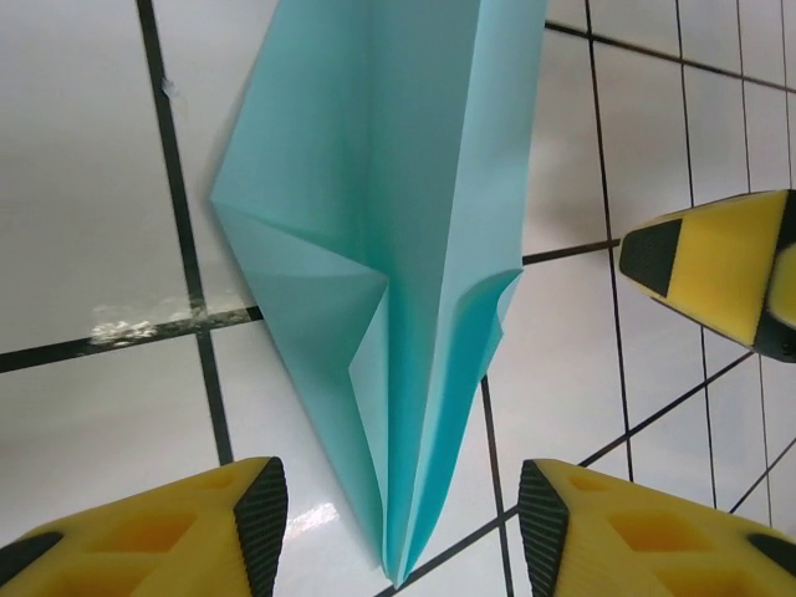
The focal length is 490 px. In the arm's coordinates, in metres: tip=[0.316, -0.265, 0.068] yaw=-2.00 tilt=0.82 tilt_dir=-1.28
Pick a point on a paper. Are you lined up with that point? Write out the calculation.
Paper: at (368, 198)
Where the gripper would land if lowered straight down: (274, 428)
Offset right in the image ≈ 0.030 m
Offset up in the image ≈ 0.069 m
Image right, in the arm's axes = (cos(yaw), sin(yaw)) = (cos(-2.00), sin(-2.00)) = (-0.416, -0.909)
Image up, in the arm's axes = (-sin(yaw), cos(yaw)) = (0.909, -0.416)
Move = offset right × image right + offset up × image up = 0.030 × (-0.416, -0.909) + 0.069 × (0.909, -0.416) = (0.050, -0.056) m
New position = tip + move = (0.316, -0.265) + (0.050, -0.056) = (0.366, -0.321) m
Length of the move = √(0.050² + (-0.056)²) = 0.075 m
Lined up (within 0.02 m)? 0.075 ≥ 0.02, so no
